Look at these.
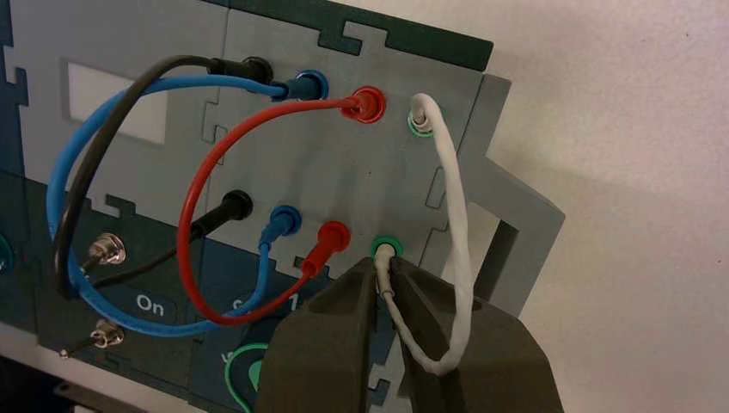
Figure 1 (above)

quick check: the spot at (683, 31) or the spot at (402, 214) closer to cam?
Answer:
the spot at (402, 214)
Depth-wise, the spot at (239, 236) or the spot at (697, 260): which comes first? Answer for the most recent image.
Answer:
the spot at (239, 236)
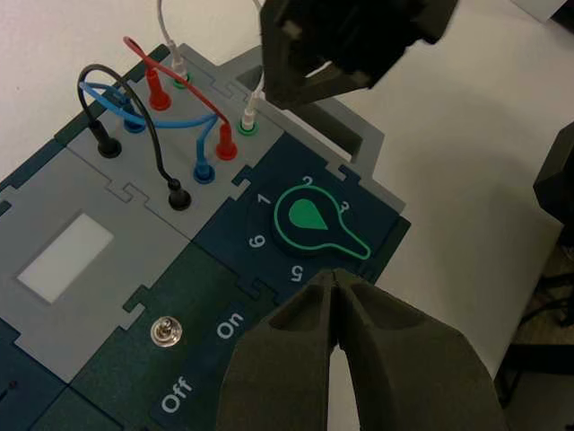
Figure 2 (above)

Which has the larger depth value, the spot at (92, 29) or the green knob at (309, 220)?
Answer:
the spot at (92, 29)
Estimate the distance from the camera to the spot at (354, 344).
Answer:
111 mm
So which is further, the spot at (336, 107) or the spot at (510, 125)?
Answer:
the spot at (510, 125)
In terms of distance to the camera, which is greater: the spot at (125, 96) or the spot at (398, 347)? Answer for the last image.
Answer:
the spot at (125, 96)
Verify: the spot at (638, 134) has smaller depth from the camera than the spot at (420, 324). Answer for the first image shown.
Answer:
no
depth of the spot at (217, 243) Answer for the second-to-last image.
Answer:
173 mm
